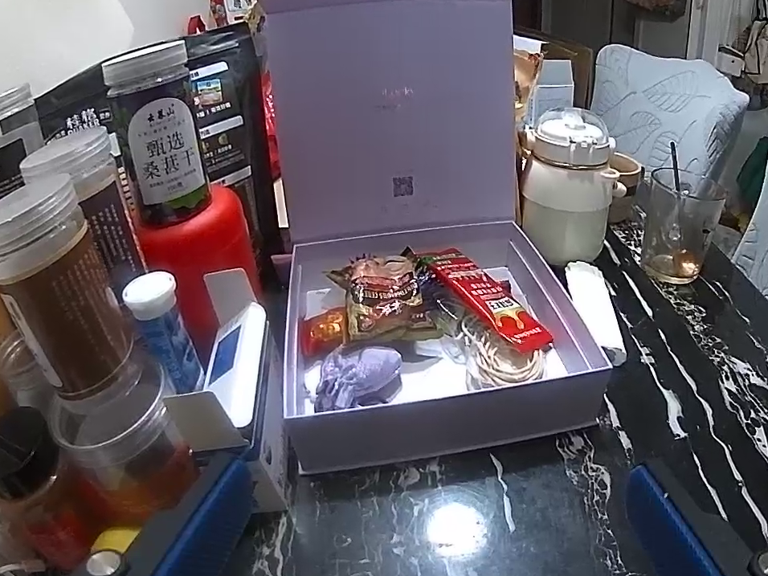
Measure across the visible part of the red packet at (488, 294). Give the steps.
Actual size ≈ 12.6 cm
Edge pixels: (442, 252), (546, 349)
Size in the image = √((546 − 442)² + (349 − 252)²) = 142 px
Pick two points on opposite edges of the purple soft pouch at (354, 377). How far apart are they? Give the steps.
Actual size ≈ 6.2 cm
Edge pixels: (318, 381), (400, 372)
Size in the image = √((400 − 318)² + (381 − 372)²) = 82 px
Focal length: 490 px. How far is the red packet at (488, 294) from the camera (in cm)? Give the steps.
Depth = focal length × actual size / size in the image = 490 × 12.6 / 142 = 43.5 cm
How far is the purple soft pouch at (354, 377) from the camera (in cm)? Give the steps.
Depth = focal length × actual size / size in the image = 490 × 6.2 / 82 = 37.0 cm
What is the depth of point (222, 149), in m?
0.383
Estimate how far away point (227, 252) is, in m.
0.319
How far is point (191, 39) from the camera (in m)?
0.338
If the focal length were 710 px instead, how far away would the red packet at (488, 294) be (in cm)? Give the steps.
Depth = focal length × actual size / size in the image = 710 × 12.6 / 142 = 63.0 cm
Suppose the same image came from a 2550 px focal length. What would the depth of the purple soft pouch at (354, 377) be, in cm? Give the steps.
Depth = focal length × actual size / size in the image = 2550 × 6.2 / 82 = 192.8 cm
